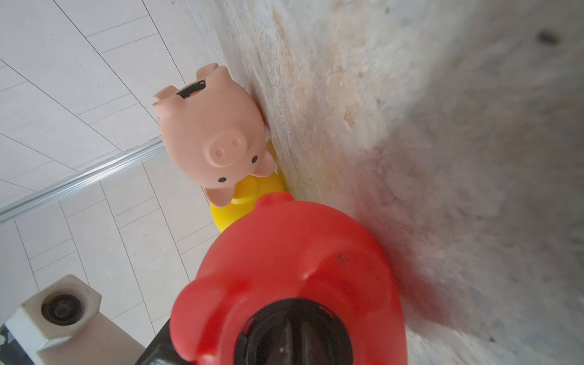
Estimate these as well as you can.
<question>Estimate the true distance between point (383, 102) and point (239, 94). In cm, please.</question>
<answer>18.1 centimetres</answer>
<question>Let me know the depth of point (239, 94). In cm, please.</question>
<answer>23.6 centimetres</answer>
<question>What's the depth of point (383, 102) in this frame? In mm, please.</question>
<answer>81 millimetres</answer>
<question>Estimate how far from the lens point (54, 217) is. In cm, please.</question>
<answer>76.9 centimetres</answer>
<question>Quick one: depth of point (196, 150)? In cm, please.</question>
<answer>22.8 centimetres</answer>
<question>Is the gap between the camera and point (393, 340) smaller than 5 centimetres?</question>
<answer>No</answer>
